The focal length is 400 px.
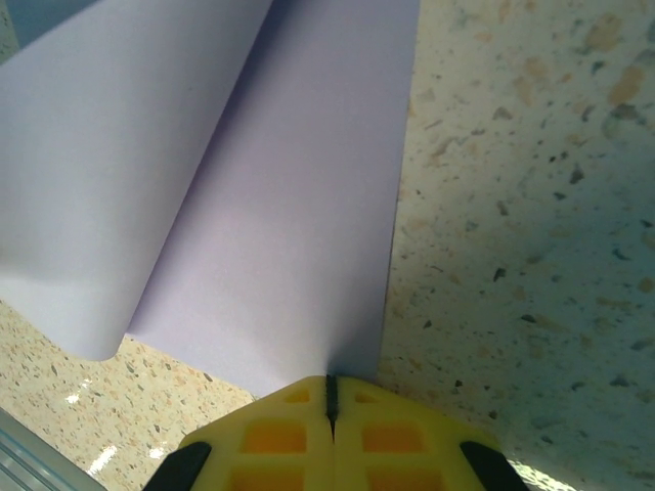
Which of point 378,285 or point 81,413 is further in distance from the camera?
point 81,413

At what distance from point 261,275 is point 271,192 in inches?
0.79

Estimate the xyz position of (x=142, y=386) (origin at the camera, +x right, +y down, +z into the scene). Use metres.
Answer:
(-0.064, 0.047, 0.137)

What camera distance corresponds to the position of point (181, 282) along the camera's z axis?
106 millimetres

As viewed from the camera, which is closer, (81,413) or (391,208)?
(391,208)

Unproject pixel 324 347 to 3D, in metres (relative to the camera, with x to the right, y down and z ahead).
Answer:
(-0.001, 0.022, 0.090)

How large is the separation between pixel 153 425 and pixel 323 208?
116 millimetres

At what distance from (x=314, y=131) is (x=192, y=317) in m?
0.06

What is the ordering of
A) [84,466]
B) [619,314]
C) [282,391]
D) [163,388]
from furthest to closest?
[84,466]
[163,388]
[282,391]
[619,314]

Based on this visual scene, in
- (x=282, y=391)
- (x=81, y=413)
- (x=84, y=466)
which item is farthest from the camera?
(x=84, y=466)

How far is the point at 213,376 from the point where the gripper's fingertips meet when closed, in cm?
4.1

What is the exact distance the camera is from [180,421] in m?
0.13

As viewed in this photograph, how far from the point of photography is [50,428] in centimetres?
19.7

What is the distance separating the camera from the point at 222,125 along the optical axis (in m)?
0.08

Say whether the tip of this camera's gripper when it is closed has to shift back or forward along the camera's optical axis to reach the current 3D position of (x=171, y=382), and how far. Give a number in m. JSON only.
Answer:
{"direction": "forward", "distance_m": 0.034}

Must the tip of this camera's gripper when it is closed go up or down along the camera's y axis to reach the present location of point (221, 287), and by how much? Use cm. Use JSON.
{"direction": "up", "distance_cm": 2.5}

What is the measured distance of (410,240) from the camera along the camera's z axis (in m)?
0.07

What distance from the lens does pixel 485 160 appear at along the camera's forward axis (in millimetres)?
61

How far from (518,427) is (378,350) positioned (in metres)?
0.03

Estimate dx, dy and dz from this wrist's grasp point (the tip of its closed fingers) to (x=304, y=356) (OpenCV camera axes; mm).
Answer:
(-7, -10, 1)

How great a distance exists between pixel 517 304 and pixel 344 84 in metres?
0.05

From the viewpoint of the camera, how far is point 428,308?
75 millimetres

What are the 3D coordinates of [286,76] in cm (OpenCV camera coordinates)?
(-0.8, -3.1, 7.1)

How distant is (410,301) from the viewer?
3.00 inches

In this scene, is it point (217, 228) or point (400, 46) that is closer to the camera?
point (400, 46)

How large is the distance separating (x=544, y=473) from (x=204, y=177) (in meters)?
0.09

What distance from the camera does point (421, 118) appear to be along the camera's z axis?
0.06 metres
